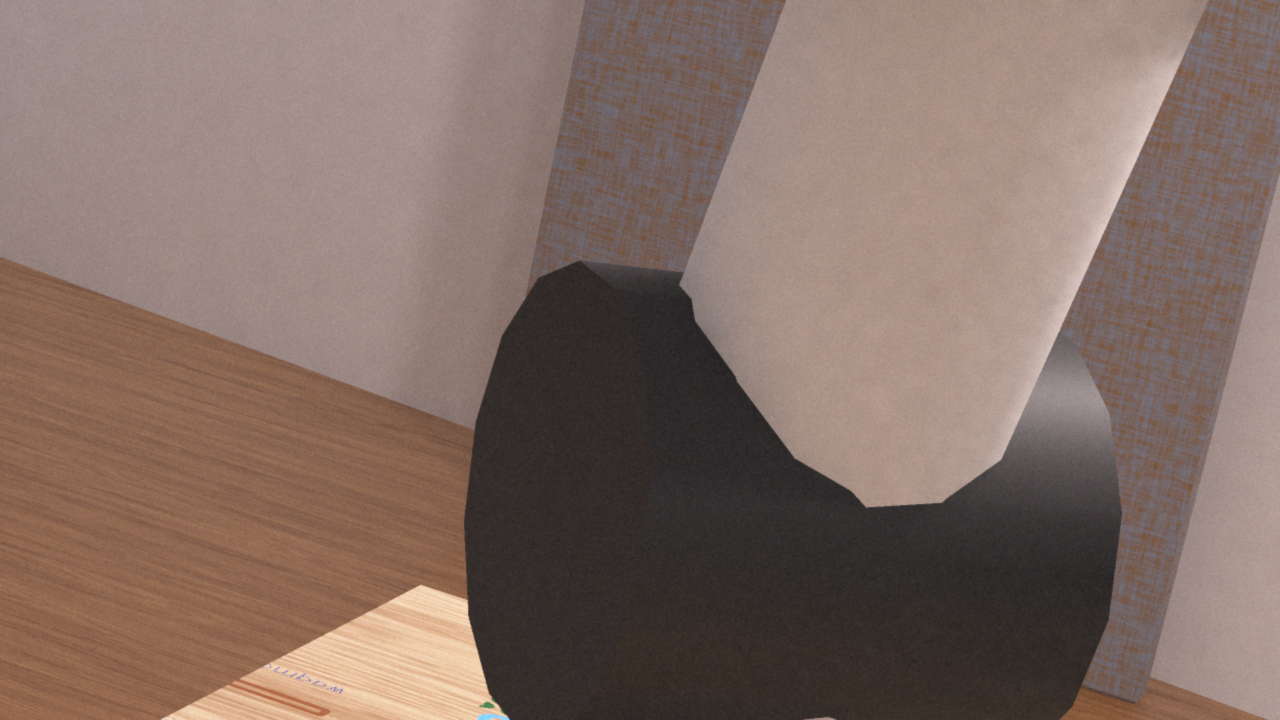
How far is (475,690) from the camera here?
110.4 cm

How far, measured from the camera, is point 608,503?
0.63 meters

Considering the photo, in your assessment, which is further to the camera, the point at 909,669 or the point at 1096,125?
the point at 909,669

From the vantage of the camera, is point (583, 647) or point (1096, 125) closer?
point (1096, 125)

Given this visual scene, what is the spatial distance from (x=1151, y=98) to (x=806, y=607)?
12.1 centimetres

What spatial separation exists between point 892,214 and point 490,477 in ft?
0.43

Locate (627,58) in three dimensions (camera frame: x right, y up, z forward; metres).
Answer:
(-0.016, 0.376, 3.974)

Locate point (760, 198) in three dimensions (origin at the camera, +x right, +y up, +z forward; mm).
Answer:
(24, 32, 622)

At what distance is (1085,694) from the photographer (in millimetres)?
3868

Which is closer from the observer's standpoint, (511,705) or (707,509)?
(707,509)

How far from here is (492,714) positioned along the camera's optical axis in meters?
1.08

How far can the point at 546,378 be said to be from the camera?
66.9 centimetres

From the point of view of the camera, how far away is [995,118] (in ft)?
1.94

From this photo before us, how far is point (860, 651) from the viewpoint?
0.64m

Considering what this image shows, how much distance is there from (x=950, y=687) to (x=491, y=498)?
0.11m

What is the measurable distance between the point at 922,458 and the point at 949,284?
0.137 ft

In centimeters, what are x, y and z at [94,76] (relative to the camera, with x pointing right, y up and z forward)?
(-80.9, 42.0, 472.4)

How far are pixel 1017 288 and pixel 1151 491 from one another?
3.25 m

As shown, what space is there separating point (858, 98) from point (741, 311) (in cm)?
5.4

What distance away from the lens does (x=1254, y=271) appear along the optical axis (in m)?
3.87

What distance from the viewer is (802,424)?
2.059ft
